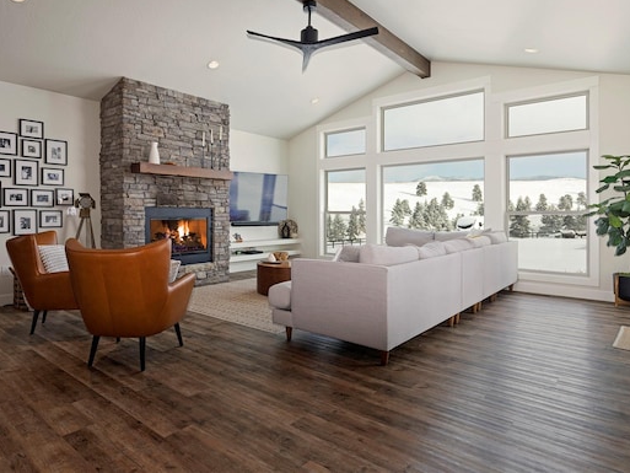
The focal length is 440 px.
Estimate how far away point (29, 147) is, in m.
5.51
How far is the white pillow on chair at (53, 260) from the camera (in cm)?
418.8
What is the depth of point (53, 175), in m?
5.69
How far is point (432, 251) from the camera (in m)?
3.96
